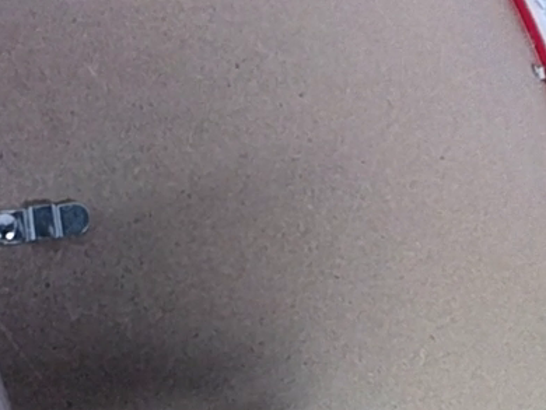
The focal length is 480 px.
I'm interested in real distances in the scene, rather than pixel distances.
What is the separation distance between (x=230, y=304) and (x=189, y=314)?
12mm

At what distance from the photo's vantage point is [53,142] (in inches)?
4.69

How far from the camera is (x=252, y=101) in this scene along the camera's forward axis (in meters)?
0.152

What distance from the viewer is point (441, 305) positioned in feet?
0.558

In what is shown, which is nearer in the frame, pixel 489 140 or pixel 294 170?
pixel 294 170

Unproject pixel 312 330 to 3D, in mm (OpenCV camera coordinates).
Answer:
(13, 38, 142)

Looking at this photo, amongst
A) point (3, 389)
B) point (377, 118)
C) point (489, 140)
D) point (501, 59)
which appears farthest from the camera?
point (501, 59)

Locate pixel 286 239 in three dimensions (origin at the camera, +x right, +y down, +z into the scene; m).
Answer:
(0.004, 0.011, 0.145)

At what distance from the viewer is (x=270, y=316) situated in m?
0.136

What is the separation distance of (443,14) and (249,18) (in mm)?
114

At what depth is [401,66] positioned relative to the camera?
0.191 m

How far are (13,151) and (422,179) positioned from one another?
0.468ft

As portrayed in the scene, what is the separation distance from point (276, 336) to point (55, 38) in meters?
0.110

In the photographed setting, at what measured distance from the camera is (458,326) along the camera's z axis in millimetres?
172

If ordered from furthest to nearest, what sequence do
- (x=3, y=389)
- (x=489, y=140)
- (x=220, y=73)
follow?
(x=489, y=140) > (x=220, y=73) > (x=3, y=389)

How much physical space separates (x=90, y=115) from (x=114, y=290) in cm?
4.9

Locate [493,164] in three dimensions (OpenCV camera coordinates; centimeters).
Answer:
(10.3, -2.0, 20.6)

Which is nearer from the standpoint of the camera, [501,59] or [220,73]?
[220,73]

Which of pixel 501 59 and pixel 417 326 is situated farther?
pixel 501 59

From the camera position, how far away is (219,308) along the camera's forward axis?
130 mm

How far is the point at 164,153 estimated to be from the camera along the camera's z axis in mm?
133

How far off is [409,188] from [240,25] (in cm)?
8.4

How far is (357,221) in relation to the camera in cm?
15.9
